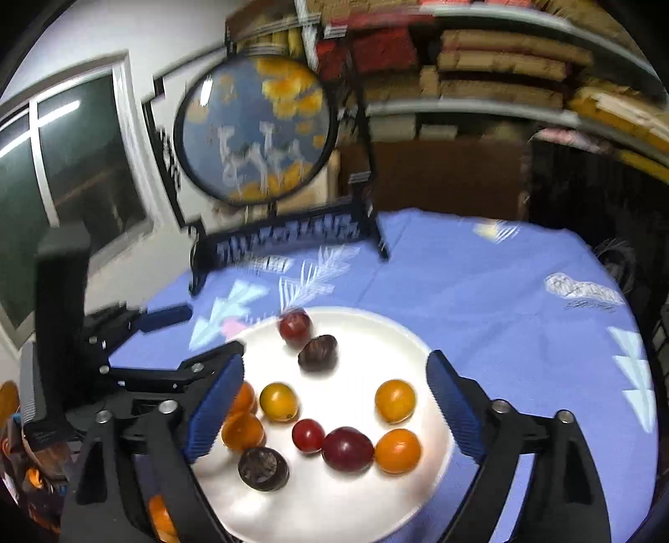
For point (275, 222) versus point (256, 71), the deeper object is point (275, 222).
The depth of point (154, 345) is 34 centimeters.
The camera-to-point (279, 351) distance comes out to 28 centimeters.
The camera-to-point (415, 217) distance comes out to 55 centimeters.
